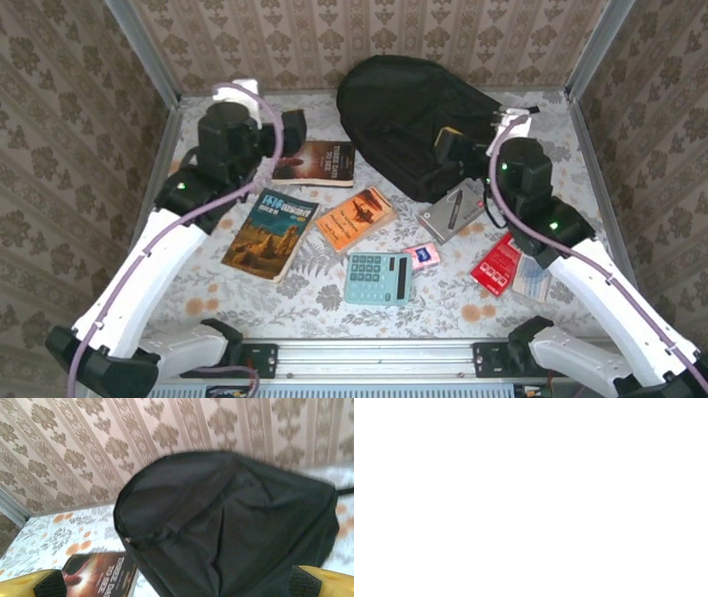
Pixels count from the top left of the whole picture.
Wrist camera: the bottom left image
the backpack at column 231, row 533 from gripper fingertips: 305 millimeters
